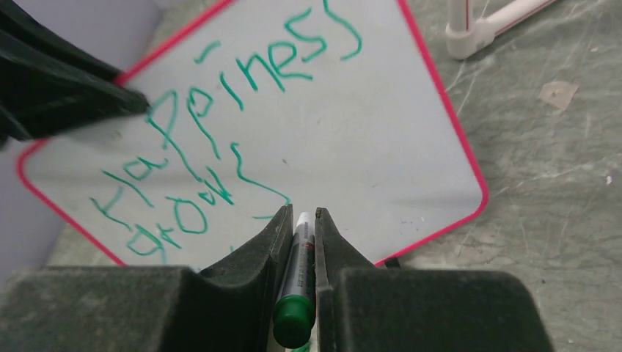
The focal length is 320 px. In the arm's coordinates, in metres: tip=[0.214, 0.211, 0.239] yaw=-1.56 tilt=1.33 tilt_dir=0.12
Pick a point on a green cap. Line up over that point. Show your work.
Green cap: at (294, 309)
Where the gripper would land: (405, 275)
Gap right in the image ≈ 0.026 m (measured parallel to the ground, though from here the point appears left of the landing spot)
Gap up in the image ≈ -0.043 m
Image right, in the arm's axes = (cos(yaw), sin(yaw)) = (cos(-1.56), sin(-1.56)) = (0.011, -1.000)
Image up, in the arm's axes = (-sin(yaw), cos(yaw)) = (1.000, 0.011)
Move = gap right · image right + gap up · image up = 0.026 · (0.011, -1.000) + (-0.043) · (1.000, 0.011) = (-0.043, -0.026) m
Goal = tip + move = (0.214, 0.211) + (-0.043, -0.026) = (0.171, 0.185) m
Length of the move = √((-0.043)² + (-0.026)²) = 0.050 m
Lined up to begin with (within 0.02 m)? 0.050 ≥ 0.02, so no
